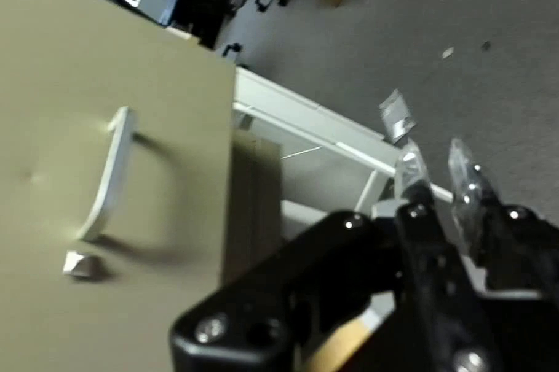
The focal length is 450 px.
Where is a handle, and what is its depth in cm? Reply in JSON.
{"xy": [124, 121], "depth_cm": 29.7}
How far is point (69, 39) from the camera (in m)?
0.35
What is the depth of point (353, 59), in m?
2.41
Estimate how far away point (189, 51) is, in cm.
42.8
